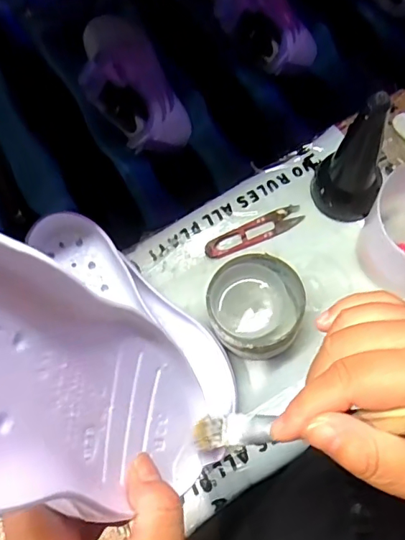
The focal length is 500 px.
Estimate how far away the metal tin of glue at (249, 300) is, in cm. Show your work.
Endpoints: (255, 253), (255, 359)
True size ≈ 9.3 cm
Apparent size = 359 − 253 = 106 px
Depth = focal length × true size / apparent size = 500 × 9.3 / 106 = 43.9 cm
